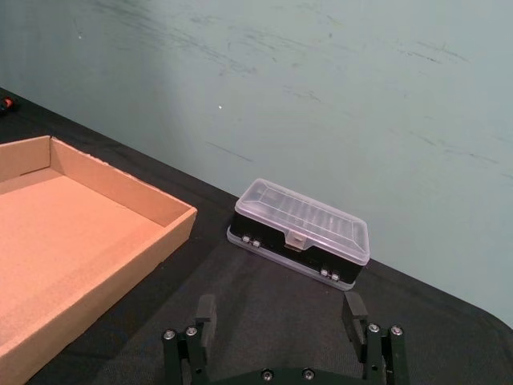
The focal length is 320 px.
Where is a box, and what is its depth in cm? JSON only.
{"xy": [291, 228], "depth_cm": 34.0}
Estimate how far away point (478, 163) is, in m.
0.57
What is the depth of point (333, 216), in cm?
39.3
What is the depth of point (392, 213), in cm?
65.9
